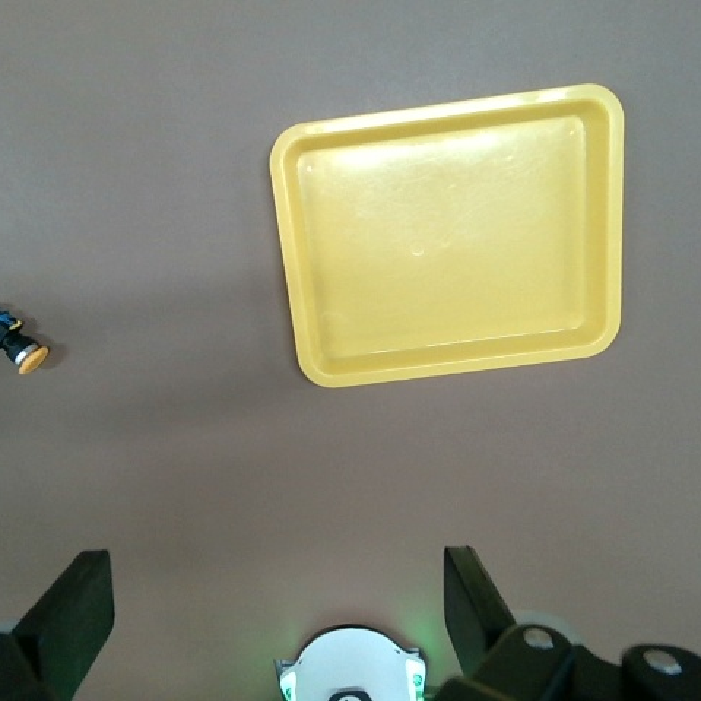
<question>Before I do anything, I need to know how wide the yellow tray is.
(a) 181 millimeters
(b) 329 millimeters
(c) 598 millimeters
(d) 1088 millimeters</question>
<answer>b</answer>
